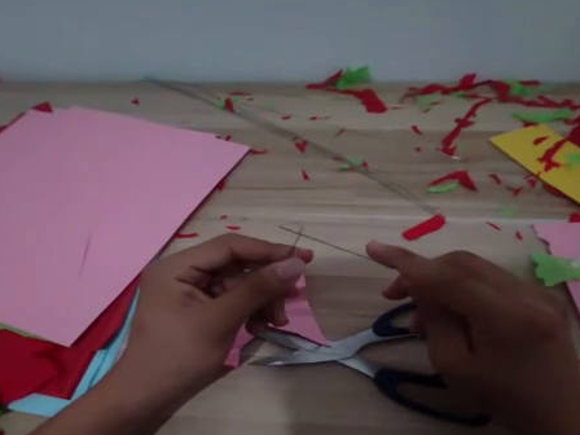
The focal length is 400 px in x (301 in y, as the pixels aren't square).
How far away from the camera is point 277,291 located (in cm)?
19.3

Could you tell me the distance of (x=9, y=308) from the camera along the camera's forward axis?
0.279m

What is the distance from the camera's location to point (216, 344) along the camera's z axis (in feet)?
0.580

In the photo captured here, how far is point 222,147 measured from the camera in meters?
0.432

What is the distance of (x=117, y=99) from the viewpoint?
1.621ft

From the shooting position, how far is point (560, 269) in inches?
12.57

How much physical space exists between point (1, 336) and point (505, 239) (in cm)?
40.4

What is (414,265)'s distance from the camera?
7.46 inches

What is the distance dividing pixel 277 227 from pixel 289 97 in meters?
0.216

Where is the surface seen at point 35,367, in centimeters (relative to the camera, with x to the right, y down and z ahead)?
(-17.7, 13.3, 24.3)

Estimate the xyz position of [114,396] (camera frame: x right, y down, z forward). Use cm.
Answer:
(-8.4, 10.9, 16.4)

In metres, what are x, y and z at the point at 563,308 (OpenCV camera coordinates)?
(0.126, 0.056, 0.187)

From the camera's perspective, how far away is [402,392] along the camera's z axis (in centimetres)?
23.7

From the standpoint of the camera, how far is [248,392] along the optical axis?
24.2cm
